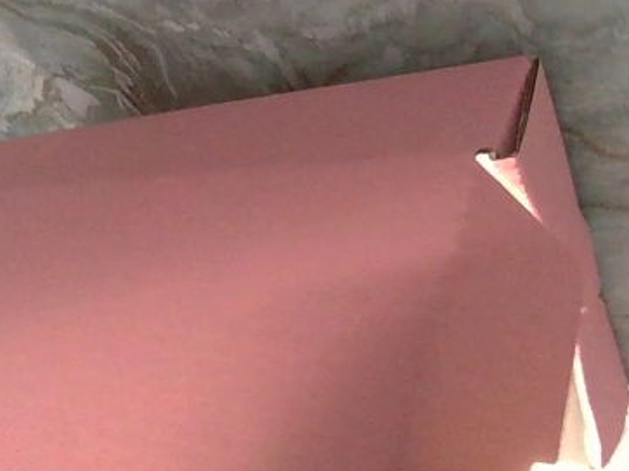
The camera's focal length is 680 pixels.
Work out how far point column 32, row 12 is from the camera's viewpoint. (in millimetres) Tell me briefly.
Looks like 220 mm.
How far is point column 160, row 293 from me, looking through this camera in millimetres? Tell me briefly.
It's roughly 148 mm from the lens.
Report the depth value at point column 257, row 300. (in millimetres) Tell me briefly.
Somewhere near 132 mm.
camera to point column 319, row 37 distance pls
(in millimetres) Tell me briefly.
About 166 mm from the camera.
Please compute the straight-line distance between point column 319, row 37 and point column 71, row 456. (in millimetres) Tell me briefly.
About 111 mm.
